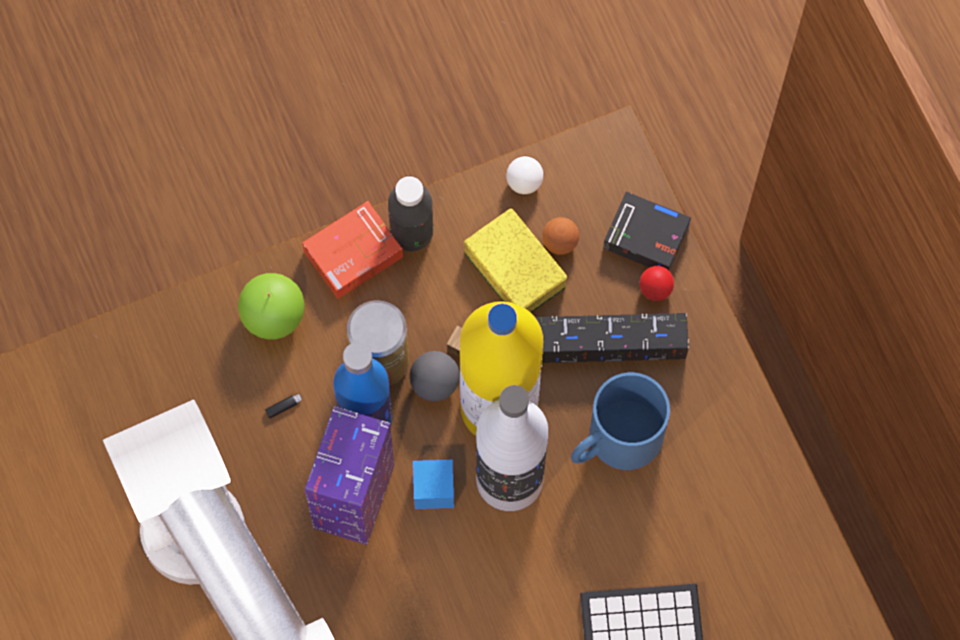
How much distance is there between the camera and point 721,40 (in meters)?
3.897

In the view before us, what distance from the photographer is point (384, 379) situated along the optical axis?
282.0 centimetres

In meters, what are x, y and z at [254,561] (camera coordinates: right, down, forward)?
(-0.219, 0.235, 2.532)

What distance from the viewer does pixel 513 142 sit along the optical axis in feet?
12.605

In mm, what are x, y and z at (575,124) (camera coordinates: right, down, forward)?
(141, -289, 3852)

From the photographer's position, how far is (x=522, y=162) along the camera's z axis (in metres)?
3.020

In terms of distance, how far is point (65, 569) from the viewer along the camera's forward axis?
9.522 feet

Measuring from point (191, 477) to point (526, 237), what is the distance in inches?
25.78

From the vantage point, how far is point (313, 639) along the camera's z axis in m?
2.566

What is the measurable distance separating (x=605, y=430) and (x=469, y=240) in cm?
26.9

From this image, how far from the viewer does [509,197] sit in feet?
10.006

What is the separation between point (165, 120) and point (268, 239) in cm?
24.5

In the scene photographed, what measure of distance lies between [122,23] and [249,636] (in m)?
1.586

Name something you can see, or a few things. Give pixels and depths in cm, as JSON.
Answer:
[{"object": "ball", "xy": [656, 283], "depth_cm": 297.4}, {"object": "bottle", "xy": [411, 214], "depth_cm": 293.2}]

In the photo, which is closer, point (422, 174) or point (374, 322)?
point (374, 322)

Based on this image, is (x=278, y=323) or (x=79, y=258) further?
(x=79, y=258)

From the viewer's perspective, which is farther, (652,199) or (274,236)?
(274,236)

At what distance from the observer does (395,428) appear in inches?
116.43
